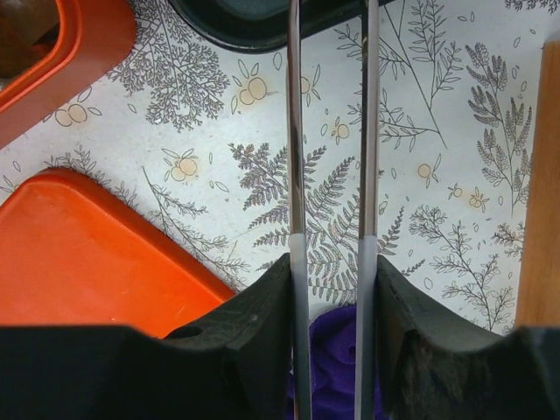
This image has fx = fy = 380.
Input: Would a move to the left bring the gripper in line with the orange compartment box @ x=94, y=45?
(A) No (B) Yes
Output: B
Input: How much do the fingers need to go left or right to get in line with the black tray @ x=243, y=25?
(A) left by 0.042 meters (B) right by 0.042 meters
Output: A
Input: How much farther forward along the gripper's axis is the black tray @ x=243, y=25 than the fingertips?
(A) 0.098 meters (B) 0.049 meters
Output: A
